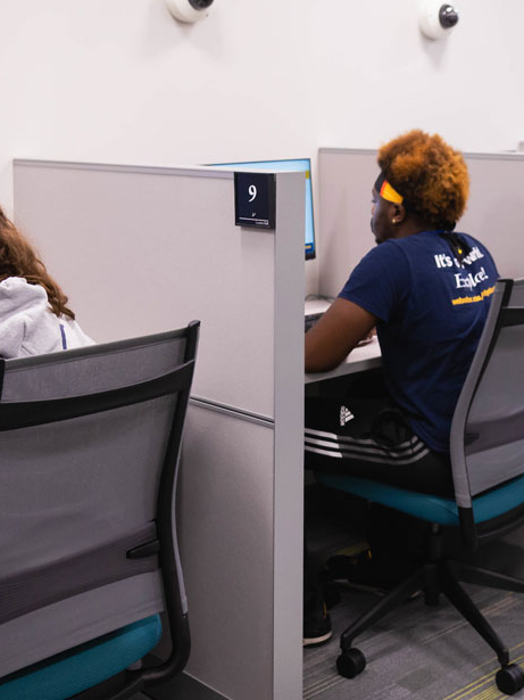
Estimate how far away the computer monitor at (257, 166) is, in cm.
319.5
